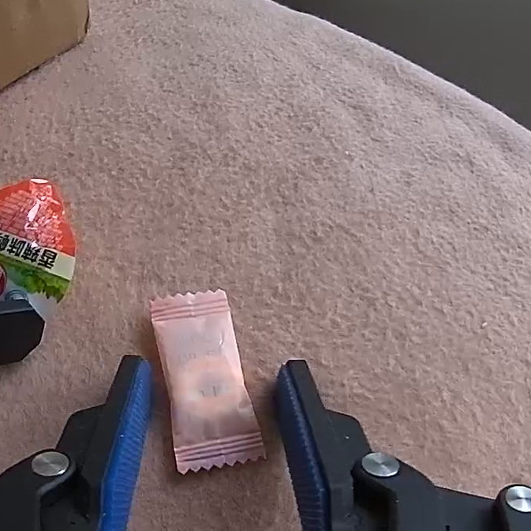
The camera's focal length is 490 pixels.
Which 3D move takes the small pink candy wrapper at 211,407 to the cardboard box at 5,9, stated as camera left/right, up/down and forward/back distances?
a. right 8.6 cm / up 14.0 cm / forward 5.8 cm
b. left 8.6 cm / down 14.0 cm / forward 5.8 cm
c. right 8.6 cm / down 14.0 cm / forward 5.8 cm
d. left 8.6 cm / up 14.0 cm / forward 5.8 cm
Answer:
d
Does the small pink candy wrapper at 211,407 have a width larger than 3 cm?
a. Yes
b. No
Answer:
b
